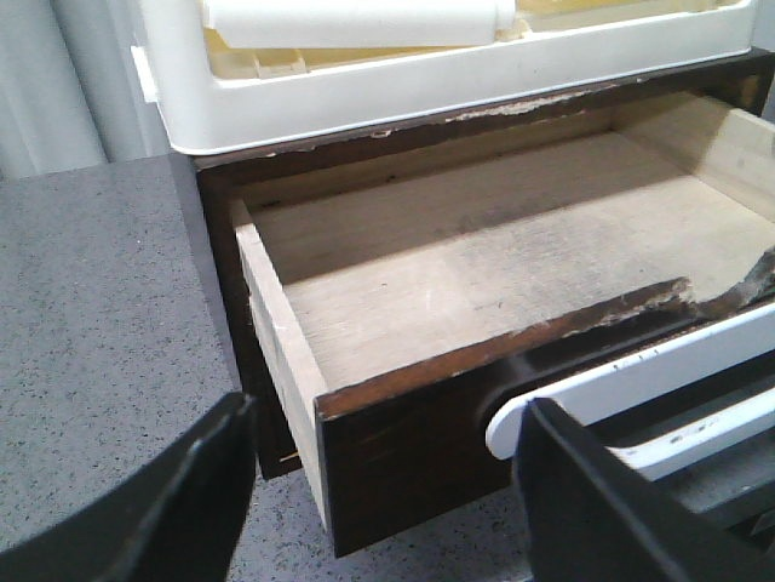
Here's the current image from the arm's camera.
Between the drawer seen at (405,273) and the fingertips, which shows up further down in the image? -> the fingertips
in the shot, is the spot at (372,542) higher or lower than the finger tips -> lower
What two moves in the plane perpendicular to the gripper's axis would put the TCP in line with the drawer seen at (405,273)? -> 12 millimeters right, then 44 millimeters down
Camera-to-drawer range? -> ~320 millimeters
